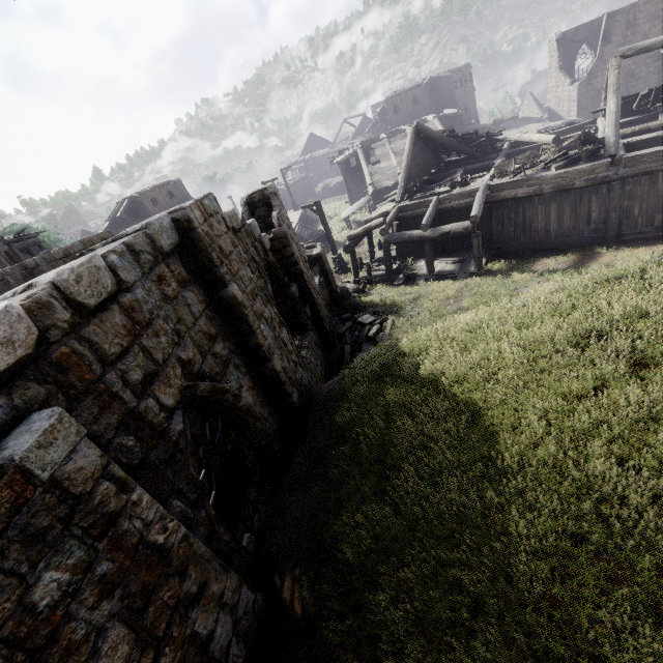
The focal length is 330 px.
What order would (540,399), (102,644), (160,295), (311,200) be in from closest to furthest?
(102,644)
(540,399)
(160,295)
(311,200)

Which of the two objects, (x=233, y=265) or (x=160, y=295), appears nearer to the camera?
(x=160, y=295)

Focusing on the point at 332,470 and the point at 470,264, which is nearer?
the point at 332,470

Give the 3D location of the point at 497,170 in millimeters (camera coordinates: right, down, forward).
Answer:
(8096, -7843, 16141)

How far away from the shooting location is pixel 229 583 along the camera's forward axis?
3.63 meters

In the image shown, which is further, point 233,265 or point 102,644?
point 233,265

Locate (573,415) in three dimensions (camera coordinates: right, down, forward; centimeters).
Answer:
(265, 93, 363)

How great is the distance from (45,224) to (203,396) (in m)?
51.9

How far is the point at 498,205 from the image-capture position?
617 inches

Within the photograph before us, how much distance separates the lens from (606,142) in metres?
13.4

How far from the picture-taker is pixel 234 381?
5.51 meters

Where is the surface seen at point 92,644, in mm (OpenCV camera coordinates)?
(-1602, 2103, 2225)

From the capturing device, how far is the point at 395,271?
1892cm

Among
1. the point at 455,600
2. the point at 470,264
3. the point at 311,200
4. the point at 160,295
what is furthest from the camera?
the point at 311,200

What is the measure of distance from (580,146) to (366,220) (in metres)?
10.4

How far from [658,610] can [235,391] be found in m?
5.05

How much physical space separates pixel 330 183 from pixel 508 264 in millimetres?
37408

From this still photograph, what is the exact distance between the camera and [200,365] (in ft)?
15.6

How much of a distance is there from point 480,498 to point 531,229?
52.1 feet

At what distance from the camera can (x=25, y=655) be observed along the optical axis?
1892 mm

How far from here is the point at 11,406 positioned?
2436 mm

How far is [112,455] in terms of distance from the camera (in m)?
3.09

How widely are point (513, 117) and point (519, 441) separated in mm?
55349
